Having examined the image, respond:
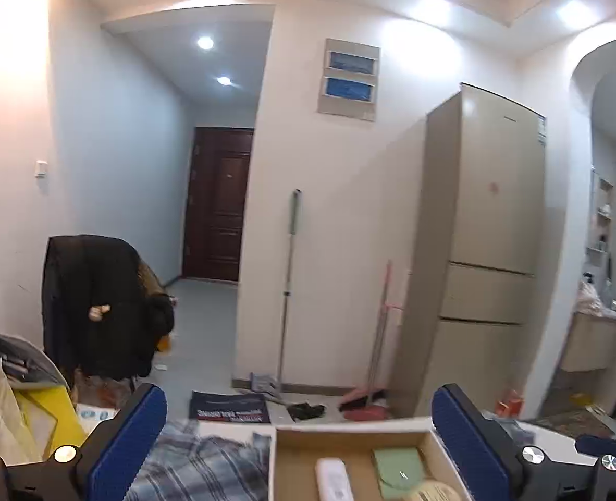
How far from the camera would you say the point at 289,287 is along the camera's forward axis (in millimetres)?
1727

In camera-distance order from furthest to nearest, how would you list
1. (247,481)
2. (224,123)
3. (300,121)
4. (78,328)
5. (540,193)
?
(224,123)
(300,121)
(540,193)
(78,328)
(247,481)

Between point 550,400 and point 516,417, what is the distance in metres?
0.564

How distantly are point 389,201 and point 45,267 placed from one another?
1.773 meters

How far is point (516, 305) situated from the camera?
4.249 ft

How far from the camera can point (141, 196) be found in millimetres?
2845

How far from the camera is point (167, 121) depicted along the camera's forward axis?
3165 millimetres

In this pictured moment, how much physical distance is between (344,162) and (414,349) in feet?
3.411

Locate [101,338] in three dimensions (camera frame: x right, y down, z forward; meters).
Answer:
(-0.899, 0.356, 1.146)

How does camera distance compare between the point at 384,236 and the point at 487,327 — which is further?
the point at 384,236

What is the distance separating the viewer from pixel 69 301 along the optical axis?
1.092 m

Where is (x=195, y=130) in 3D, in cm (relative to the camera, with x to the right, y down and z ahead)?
(-155.6, -172.7, 410.5)

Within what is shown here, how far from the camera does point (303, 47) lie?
5.252 ft

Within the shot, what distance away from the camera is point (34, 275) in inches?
53.95

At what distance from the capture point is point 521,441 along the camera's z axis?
1.241 ft

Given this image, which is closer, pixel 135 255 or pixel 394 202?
pixel 135 255

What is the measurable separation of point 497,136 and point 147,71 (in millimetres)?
2911

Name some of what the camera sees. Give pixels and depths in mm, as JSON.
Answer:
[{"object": "mop", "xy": [287, 285], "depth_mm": 1721}, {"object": "green card", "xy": [399, 465], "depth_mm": 361}, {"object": "black coat", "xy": [102, 306], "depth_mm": 1168}, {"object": "red broom", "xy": [379, 337], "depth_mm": 1551}, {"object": "blue plaid cloth", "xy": [196, 493], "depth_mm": 267}, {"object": "white remote", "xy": [340, 496], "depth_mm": 293}]
